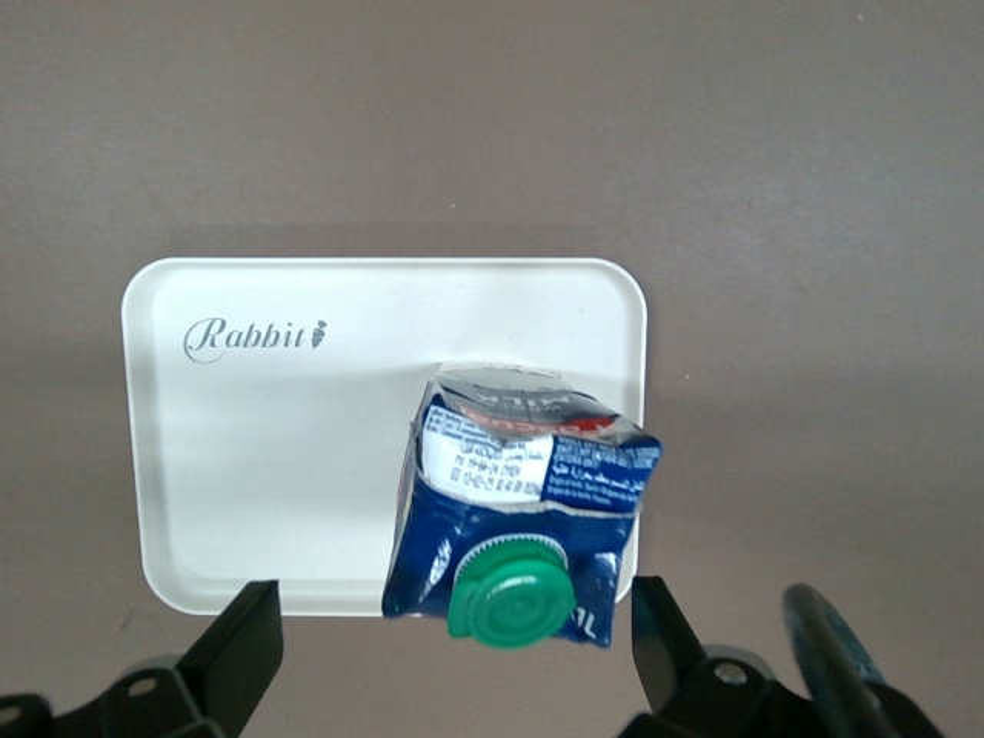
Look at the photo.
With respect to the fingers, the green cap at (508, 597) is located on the right.
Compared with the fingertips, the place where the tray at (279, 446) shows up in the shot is higher.
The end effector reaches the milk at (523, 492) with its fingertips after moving 1.8 centimeters right, 2.9 centimeters up and 0.6 centimeters back.
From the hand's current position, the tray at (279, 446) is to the left.
